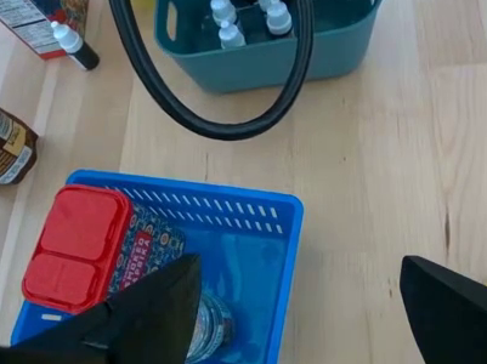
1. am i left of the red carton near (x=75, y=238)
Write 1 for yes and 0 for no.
0
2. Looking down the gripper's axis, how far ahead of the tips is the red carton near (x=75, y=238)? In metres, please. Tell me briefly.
Around 0.088 metres to go.
